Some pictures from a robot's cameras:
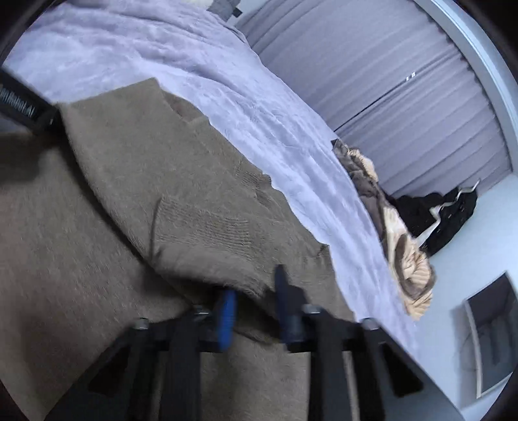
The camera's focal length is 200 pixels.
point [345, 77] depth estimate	115.8 centimeters
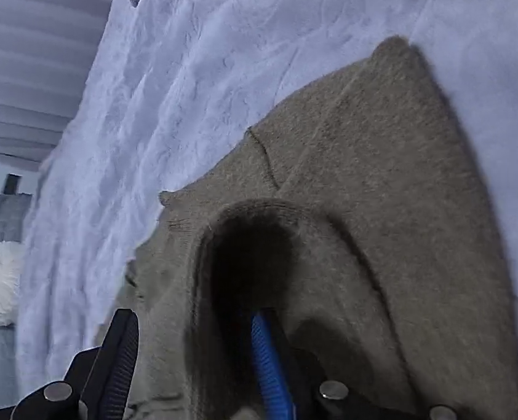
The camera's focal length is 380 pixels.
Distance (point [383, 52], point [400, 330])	9.3 centimeters
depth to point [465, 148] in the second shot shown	9.6 centimeters
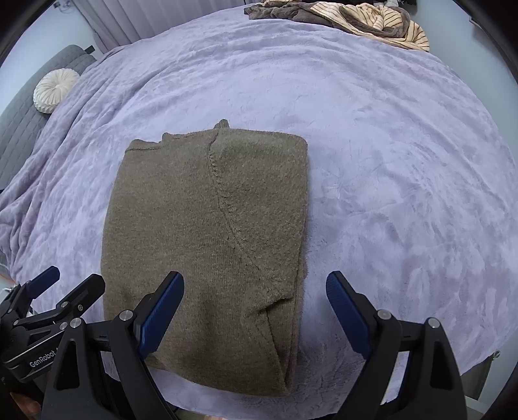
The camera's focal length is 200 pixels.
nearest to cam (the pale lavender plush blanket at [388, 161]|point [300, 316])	Point [300, 316]
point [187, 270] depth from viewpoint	15.6 centimeters
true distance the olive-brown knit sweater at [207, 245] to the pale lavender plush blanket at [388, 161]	21.9 centimeters
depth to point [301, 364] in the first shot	13.1 centimeters
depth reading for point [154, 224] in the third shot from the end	11.1 centimeters
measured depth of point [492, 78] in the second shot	9.2 centimeters
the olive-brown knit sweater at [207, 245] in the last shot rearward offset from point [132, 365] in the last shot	11.9 centimeters
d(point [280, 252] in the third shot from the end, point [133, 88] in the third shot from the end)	24.1 centimeters
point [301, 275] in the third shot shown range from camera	15.5 centimeters
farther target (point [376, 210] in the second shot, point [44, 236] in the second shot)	Point [44, 236] in the second shot
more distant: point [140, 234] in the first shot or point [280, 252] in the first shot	Point [280, 252] in the first shot
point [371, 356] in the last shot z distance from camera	4.8 centimeters
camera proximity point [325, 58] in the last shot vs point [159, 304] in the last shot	Point [159, 304] in the last shot
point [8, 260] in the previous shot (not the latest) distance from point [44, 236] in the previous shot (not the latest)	27.1 centimeters
